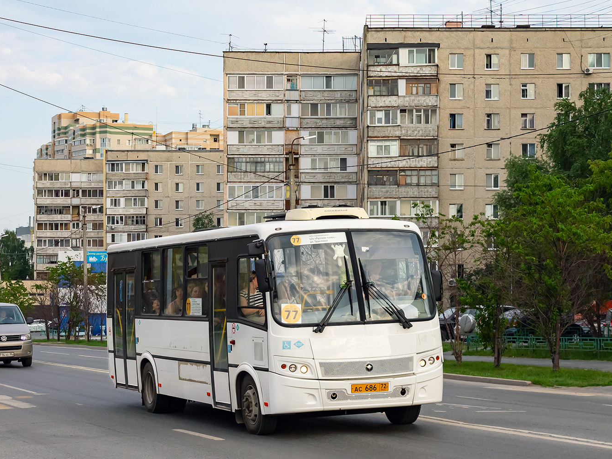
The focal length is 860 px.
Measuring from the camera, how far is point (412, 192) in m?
71.2

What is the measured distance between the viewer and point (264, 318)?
11.2 m

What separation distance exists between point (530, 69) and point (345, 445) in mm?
68062

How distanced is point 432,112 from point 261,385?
6247 cm

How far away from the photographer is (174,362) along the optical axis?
45.6ft

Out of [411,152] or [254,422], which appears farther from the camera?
[411,152]

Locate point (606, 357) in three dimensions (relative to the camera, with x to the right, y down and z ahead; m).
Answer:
(10.33, 4.40, 29.92)

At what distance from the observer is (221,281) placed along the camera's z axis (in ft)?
41.0

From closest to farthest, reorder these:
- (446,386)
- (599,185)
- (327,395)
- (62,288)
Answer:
(327,395) < (446,386) < (599,185) < (62,288)

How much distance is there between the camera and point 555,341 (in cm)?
2441

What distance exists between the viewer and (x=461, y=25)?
75182mm

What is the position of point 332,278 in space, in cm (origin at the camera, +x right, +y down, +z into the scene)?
(35, 64, 1126)

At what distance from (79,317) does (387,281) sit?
4371 cm

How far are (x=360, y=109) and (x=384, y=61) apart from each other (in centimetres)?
678

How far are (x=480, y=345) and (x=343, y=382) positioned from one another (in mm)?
24732

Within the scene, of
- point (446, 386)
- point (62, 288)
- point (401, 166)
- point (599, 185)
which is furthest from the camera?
point (401, 166)

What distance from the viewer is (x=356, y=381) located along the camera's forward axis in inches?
428

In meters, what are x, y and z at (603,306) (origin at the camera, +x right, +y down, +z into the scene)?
(11.64, 3.01, 34.05)

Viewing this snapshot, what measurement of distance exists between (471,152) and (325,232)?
63581 mm

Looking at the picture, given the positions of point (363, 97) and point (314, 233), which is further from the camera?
point (363, 97)

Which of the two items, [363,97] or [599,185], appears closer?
[599,185]

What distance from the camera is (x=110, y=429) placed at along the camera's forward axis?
1282 cm

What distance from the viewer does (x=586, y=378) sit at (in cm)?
2194
